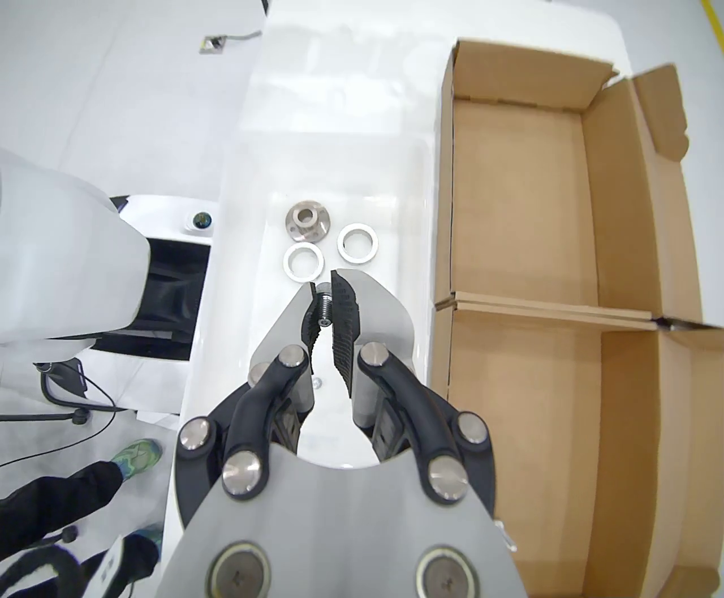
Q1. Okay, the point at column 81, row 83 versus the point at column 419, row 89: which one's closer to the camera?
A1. the point at column 419, row 89

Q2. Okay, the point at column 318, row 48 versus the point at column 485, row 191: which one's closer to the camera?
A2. the point at column 485, row 191

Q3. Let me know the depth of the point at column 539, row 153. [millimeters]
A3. 352 mm

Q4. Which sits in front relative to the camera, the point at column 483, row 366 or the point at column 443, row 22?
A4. the point at column 483, row 366

